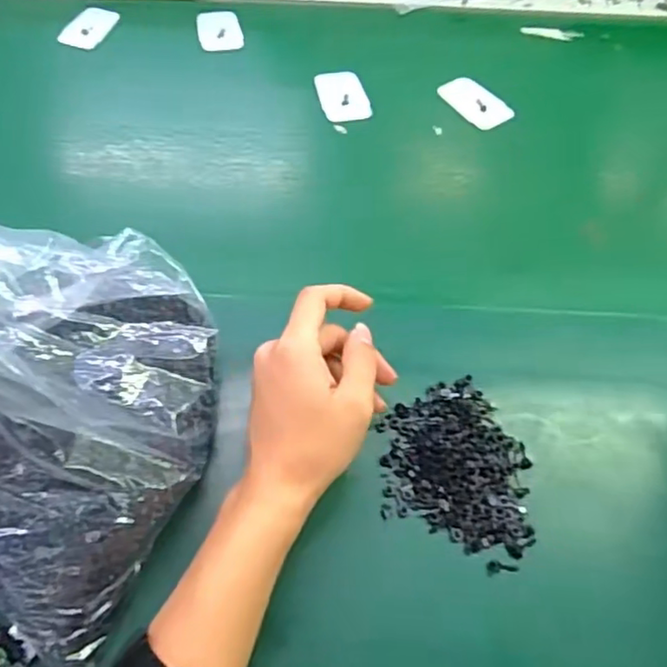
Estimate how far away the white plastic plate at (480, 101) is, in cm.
59.3
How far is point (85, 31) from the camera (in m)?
0.653
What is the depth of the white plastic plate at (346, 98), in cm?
59.8
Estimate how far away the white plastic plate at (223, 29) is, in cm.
65.7
